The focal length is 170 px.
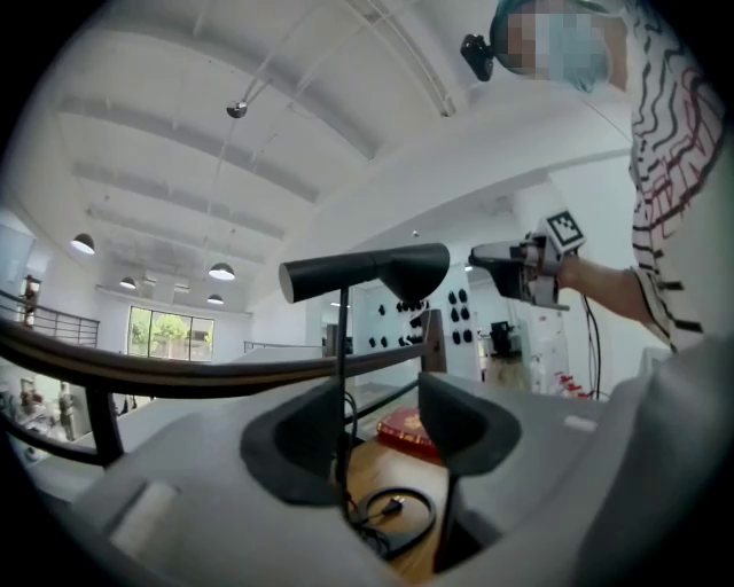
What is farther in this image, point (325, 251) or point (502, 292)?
point (325, 251)

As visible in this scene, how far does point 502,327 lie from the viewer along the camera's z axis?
4633 millimetres

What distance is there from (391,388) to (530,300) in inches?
165.04

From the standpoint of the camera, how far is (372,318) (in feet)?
15.621

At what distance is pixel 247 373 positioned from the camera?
1.099ft

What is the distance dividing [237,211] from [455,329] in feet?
18.710

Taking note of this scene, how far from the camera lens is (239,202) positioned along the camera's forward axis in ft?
10.122

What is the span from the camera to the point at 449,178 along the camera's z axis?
1576mm

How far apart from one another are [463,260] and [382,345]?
2830 mm

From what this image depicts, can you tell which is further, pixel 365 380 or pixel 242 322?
pixel 242 322

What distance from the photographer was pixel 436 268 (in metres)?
0.311

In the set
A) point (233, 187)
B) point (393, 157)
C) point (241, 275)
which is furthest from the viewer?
point (241, 275)

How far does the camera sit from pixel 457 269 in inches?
140.50

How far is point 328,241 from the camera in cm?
283.8

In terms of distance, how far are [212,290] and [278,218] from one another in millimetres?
4279

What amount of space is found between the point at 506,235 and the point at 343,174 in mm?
3437

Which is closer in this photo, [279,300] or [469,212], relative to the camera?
[469,212]

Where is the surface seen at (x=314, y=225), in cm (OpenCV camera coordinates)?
(-120.7, -136.7, 336.0)

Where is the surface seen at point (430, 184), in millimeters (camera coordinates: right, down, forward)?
(649, -1210, 1718)

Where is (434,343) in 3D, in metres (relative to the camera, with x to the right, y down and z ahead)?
(0.518, 0.446, 1.389)

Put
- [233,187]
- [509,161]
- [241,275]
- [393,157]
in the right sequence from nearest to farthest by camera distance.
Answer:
[509,161] → [393,157] → [233,187] → [241,275]

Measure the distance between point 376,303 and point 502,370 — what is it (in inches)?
154.44

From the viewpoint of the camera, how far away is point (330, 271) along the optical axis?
0.726 ft
